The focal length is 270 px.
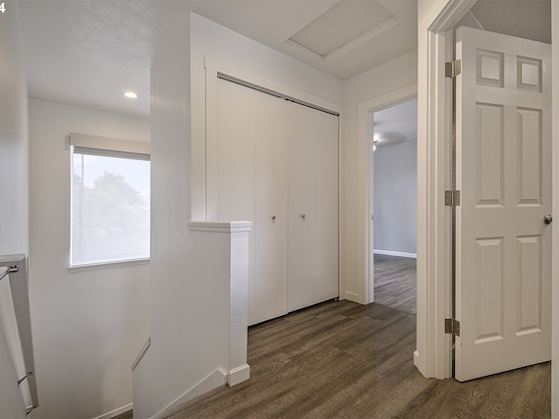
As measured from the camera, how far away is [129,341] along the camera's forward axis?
154 inches

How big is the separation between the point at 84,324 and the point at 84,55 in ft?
10.7

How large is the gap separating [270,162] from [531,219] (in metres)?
1.87

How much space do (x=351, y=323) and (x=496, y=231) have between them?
133 centimetres

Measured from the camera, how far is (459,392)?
4.75 feet

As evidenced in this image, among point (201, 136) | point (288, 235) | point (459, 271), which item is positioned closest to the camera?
point (459, 271)

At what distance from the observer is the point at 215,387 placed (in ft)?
5.44

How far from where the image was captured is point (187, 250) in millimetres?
2093

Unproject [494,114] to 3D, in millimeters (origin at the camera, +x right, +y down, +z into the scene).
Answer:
(1243, -552, 1575)

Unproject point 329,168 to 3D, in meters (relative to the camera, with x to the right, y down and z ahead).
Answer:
(0.54, -0.45, 2.94)

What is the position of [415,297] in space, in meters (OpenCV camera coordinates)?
(1.52, 1.00, 3.05)

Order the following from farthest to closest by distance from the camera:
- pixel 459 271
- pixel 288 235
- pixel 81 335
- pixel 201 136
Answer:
pixel 81 335, pixel 288 235, pixel 201 136, pixel 459 271

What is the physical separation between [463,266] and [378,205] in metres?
5.25

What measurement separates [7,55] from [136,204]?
2777 mm

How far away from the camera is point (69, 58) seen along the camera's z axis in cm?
251

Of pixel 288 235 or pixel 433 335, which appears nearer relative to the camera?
pixel 433 335

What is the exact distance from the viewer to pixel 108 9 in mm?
1916

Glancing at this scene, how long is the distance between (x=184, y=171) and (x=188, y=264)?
0.74 meters

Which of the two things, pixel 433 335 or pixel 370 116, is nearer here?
pixel 433 335

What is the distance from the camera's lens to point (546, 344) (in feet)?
5.45

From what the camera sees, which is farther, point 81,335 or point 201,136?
point 81,335

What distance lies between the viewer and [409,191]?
238 inches

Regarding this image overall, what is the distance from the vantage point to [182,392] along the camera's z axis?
2.09m
